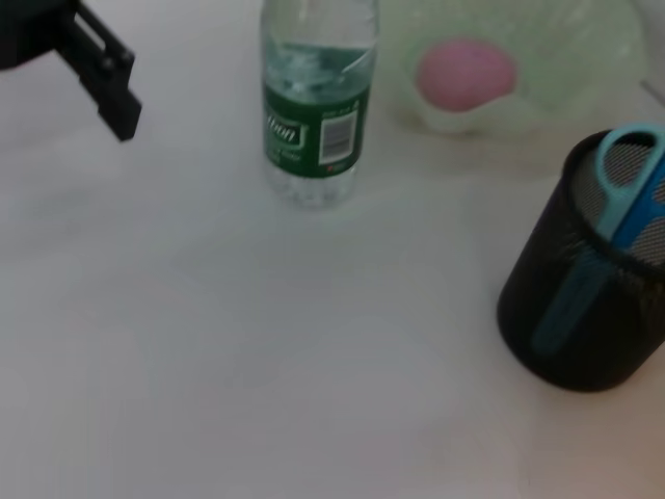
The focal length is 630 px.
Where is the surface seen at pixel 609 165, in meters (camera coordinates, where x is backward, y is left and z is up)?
(-0.293, -0.124, 0.039)

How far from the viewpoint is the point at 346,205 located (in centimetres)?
40.0

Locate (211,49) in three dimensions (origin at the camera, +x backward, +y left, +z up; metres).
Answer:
(-0.487, 0.098, 0.155)

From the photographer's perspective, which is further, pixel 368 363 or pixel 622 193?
pixel 368 363

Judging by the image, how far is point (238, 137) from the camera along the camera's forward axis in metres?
0.429

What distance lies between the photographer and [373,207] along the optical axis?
0.401 m

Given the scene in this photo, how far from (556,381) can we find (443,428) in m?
0.066

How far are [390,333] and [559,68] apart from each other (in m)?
0.248

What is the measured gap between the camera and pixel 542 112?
0.431 metres

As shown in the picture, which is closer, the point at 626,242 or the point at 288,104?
the point at 626,242

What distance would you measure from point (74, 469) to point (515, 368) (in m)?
0.223

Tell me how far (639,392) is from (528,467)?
0.079 m

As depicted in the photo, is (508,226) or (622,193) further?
(508,226)

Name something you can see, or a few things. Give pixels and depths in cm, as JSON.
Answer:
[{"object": "pen holder", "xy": [586, 303], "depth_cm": 28.4}, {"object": "bottle", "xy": [315, 103], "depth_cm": 33.8}]

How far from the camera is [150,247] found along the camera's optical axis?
36.6cm

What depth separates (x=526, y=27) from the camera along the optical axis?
0.482m

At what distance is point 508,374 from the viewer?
1.098 feet

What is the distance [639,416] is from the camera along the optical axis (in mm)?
326
